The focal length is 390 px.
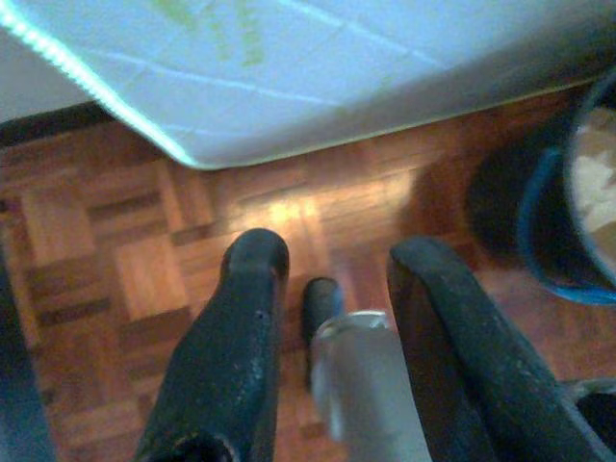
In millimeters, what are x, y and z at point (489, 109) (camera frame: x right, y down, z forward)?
(298, -201, 644)

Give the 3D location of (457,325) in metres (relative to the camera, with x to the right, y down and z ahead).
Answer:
(0.025, 0.016, 0.066)

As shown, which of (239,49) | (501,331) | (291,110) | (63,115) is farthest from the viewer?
(63,115)

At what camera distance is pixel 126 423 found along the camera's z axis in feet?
2.12

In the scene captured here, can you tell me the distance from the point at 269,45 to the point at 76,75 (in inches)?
5.39

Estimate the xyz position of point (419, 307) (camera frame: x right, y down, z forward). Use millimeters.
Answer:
(22, 16, 80)

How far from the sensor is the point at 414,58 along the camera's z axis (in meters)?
0.38

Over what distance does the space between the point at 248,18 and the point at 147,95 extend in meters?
0.12

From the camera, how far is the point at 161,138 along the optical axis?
423 mm

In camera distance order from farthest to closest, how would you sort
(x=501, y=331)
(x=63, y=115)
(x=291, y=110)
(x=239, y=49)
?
(x=63, y=115) → (x=291, y=110) → (x=239, y=49) → (x=501, y=331)

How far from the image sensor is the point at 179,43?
264 millimetres

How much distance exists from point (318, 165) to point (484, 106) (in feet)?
0.93

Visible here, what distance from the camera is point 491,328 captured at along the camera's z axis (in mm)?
64

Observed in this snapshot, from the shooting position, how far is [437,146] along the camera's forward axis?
2.120ft

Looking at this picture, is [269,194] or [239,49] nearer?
[239,49]

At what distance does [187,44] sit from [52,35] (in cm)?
7.8

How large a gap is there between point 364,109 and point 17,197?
583 millimetres

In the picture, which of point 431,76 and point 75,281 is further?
point 75,281

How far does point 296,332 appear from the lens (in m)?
0.65

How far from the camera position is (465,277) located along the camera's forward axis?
0.252ft

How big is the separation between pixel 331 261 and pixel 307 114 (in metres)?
0.27

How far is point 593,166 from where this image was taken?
51.4 centimetres

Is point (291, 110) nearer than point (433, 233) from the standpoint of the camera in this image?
Yes
